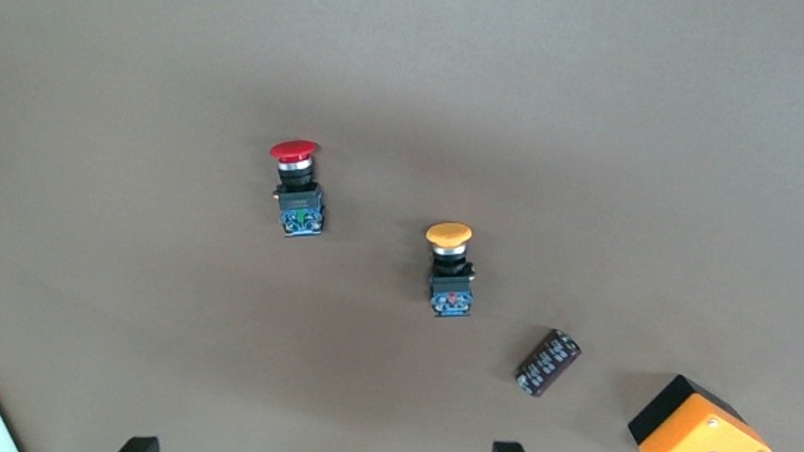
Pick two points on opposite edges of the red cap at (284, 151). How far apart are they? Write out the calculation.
Actual size: about 3.6 cm
Endpoints: (270, 151), (312, 151)
Size in the image = 312 - 270 = 42 px
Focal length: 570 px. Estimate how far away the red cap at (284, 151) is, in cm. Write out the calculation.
Distance = focal length * actual size / size in the image = 570 * 3.6 / 42 = 48.9 cm
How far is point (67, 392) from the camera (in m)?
0.600
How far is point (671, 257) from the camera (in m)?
0.499
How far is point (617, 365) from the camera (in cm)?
54.1
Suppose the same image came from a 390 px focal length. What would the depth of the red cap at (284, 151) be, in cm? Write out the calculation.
Distance = focal length * actual size / size in the image = 390 * 3.6 / 42 = 33.4 cm
